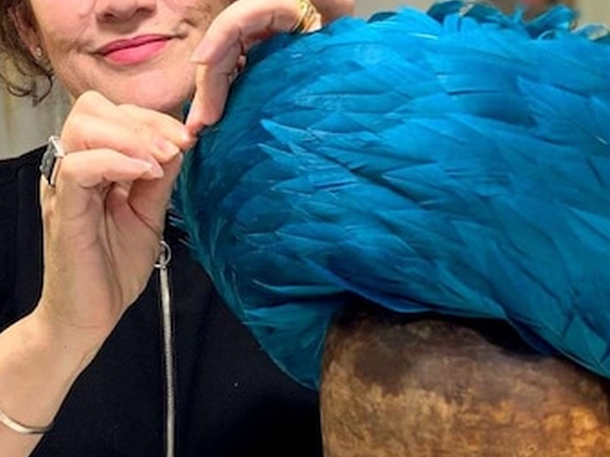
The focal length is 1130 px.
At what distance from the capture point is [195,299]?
609 mm

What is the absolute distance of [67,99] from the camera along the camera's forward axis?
0.51 m

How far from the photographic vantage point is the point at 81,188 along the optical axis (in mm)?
440

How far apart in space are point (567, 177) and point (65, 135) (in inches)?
7.6

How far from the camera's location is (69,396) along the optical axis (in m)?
0.57

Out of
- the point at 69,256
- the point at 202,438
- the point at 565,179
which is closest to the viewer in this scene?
the point at 565,179

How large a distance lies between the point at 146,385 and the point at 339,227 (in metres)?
0.25

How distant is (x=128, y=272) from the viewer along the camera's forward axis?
48 centimetres

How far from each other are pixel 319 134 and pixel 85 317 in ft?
0.46

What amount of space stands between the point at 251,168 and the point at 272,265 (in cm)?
4

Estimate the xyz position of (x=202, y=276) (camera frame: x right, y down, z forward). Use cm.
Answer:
(-5, 2, 59)

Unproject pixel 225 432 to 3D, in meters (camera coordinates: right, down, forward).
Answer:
(-0.04, 0.11, 0.61)

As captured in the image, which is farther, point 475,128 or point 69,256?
point 69,256

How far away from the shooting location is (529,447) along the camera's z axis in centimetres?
41

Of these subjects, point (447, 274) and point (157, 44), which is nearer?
point (447, 274)

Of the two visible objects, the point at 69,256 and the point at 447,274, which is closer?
the point at 447,274

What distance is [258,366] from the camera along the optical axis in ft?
2.02

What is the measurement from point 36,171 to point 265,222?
0.17 m

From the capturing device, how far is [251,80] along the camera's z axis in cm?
43

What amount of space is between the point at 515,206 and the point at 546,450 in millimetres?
100

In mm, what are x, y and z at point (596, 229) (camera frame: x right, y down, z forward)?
(96, 0, 373)

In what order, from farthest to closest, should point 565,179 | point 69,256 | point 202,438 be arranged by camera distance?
point 202,438 > point 69,256 > point 565,179

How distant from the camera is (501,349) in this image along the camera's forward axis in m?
0.41
